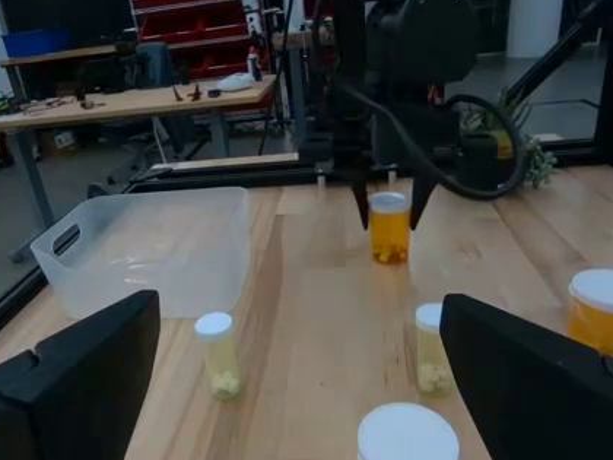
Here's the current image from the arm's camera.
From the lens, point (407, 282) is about 46.8 centimetres away.
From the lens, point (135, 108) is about 218.1 centimetres away.
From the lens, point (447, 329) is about 10.8 centimetres away.
